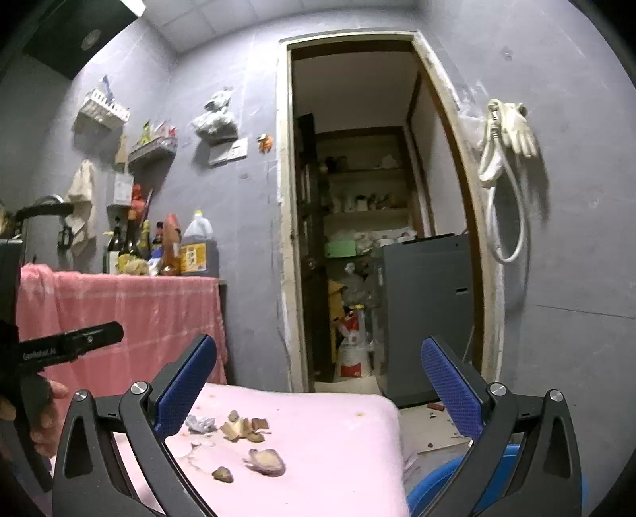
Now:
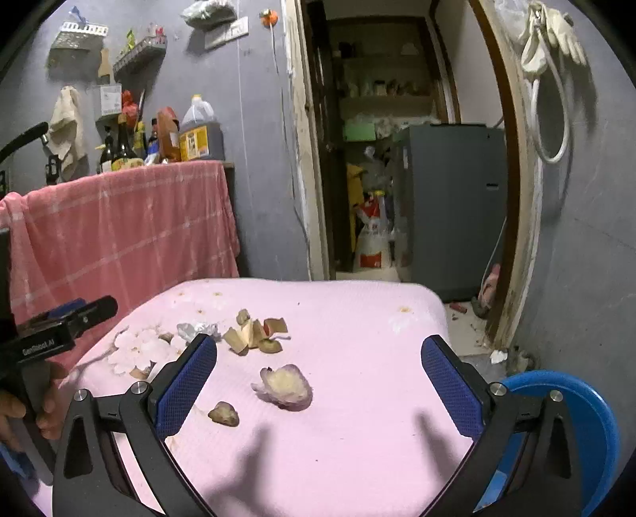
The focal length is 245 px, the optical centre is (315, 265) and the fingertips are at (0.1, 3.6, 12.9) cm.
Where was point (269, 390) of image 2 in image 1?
[255, 462]
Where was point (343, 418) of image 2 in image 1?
[308, 482]
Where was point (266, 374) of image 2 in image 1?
[253, 453]
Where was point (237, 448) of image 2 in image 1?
[232, 496]
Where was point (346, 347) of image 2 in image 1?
[313, 440]
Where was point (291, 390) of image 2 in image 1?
[271, 464]
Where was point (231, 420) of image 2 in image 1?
[228, 478]
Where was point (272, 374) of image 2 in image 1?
[257, 453]
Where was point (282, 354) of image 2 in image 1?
[264, 443]
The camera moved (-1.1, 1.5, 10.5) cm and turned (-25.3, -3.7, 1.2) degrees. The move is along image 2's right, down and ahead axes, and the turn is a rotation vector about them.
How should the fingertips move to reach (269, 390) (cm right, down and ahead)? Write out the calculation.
Same point in image 1: (255, 462)
Lens distortion: too large to triangulate
Depth by eye ~ 16.5 cm
Right of the camera ~ -3.5 cm
Down from the camera ~ 9.4 cm
Offset = (right, down, depth) - fingertips = (-3.5, 9.4, 16.5) - (0.1, 3.6, 12.9) = (-3.6, 5.8, 3.6) cm
Between the fingers? no
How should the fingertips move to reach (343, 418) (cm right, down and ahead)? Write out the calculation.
Same point in image 1: (308, 482)
Lens distortion: too large to triangulate
Depth by eye ~ 14.9 cm
Right of the camera ~ 2.0 cm
Down from the camera ~ 10.9 cm
Offset = (right, down, depth) - fingertips = (2.0, 10.9, 14.9) - (0.1, 3.6, 12.9) = (1.9, 7.3, 2.0) cm
Between the fingers? no
